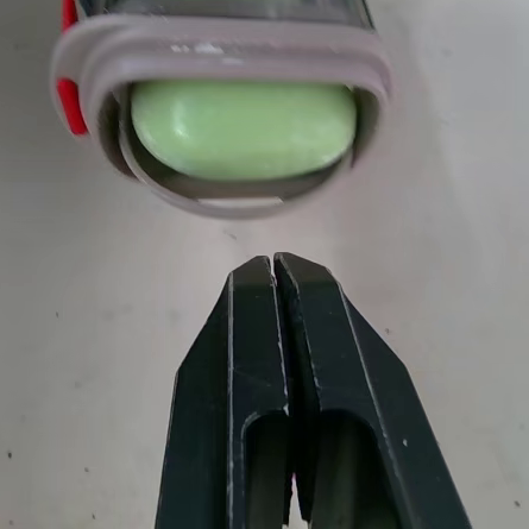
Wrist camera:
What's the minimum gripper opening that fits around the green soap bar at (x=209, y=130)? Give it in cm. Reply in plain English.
Something like 1.7 cm.
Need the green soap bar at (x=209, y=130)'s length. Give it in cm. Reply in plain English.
close to 4.1 cm
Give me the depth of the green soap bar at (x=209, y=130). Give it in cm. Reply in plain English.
Close to 8.1 cm.
